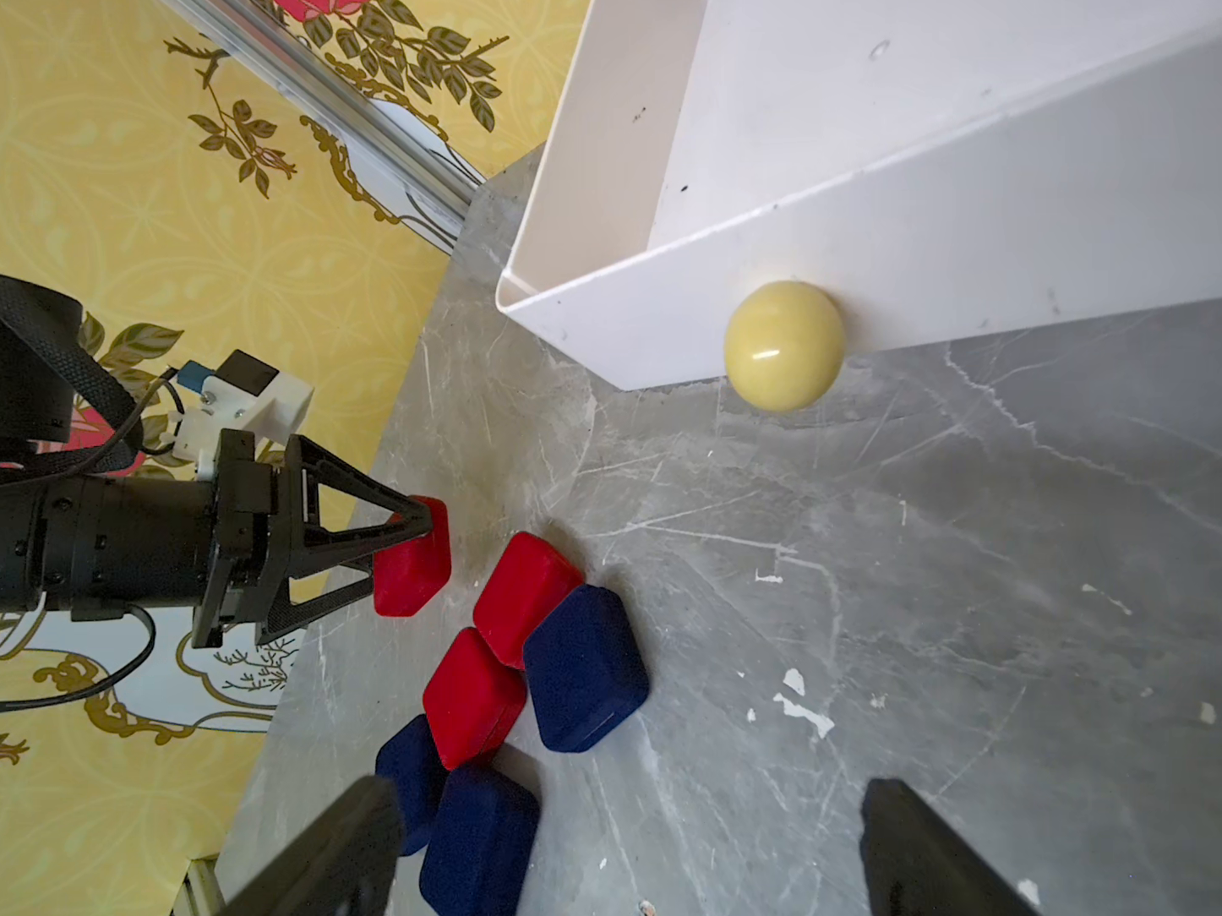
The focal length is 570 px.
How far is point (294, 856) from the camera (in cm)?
7.5
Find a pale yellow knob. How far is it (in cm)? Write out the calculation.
Pixel: (783, 345)
Opposite edges: (724, 346), (845, 346)
Size in the image = 845 - 724 = 121 px
Physical size ≈ 2.7 cm
Distance = focal length × physical size / size in the image = 570 × 2.7 / 121 = 12.7 cm
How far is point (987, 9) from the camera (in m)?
0.158
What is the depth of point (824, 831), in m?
0.189
